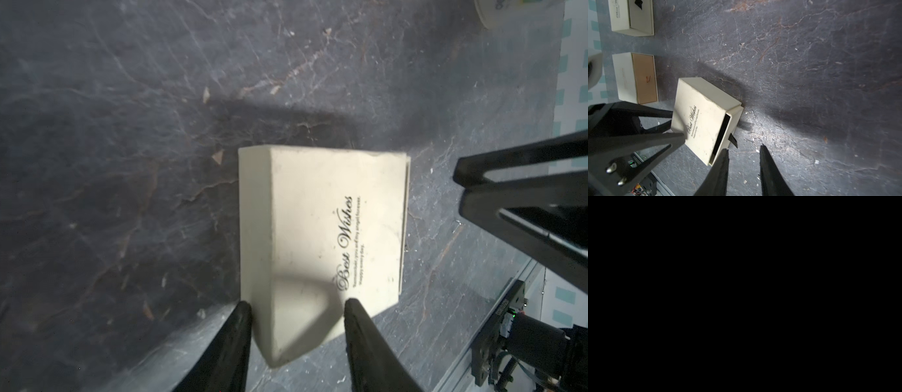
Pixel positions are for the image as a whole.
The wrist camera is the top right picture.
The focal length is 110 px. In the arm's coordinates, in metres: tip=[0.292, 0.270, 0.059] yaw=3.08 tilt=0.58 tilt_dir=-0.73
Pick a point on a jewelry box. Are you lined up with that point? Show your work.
Jewelry box: at (699, 118)
Where the gripper would land: (761, 134)
Offset right in the picture ≈ -0.064 m
Offset up in the picture ≈ 0.020 m
Picture right, in the arm's axes = (cos(yaw), sin(yaw)) = (cos(3.08), sin(3.08)) = (-0.998, 0.062)
Picture up, in the arm's axes = (-sin(yaw), cos(yaw)) = (-0.062, -0.998)
Move = offset right × picture right + offset up × picture up = -0.064 × (-0.998, 0.062) + 0.020 × (-0.062, -0.998) = (0.063, -0.024) m
Target = tip + move = (0.292, 0.270) + (0.063, -0.024) = (0.355, 0.246) m
Length of the move = √(0.063² + (-0.024)²) = 0.067 m
Lined up (within 0.02 m)? 0.067 ≥ 0.02, so no
